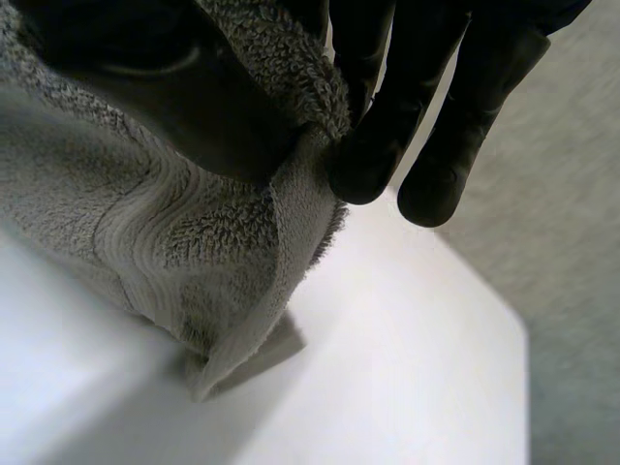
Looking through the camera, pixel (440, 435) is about 38 cm away.
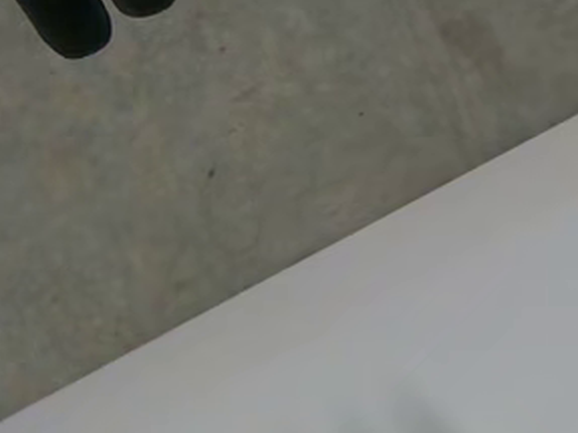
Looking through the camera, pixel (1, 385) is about 66 cm away.
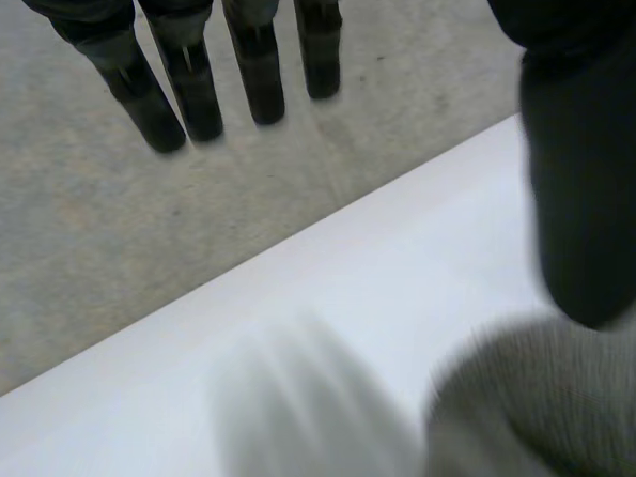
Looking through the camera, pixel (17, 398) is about 47 cm away.
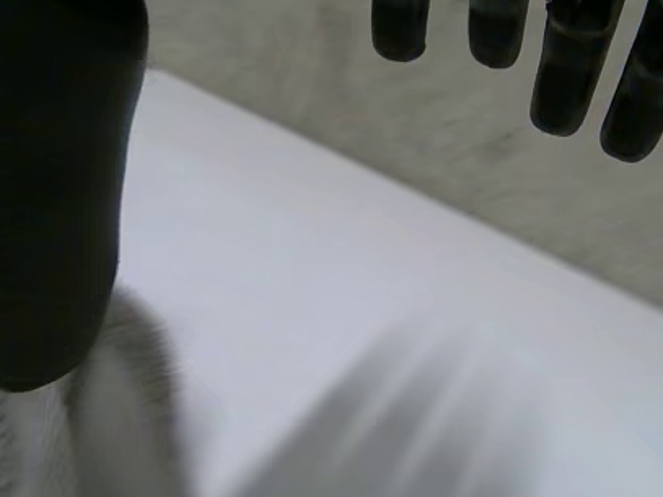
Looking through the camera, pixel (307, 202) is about 49 cm away.
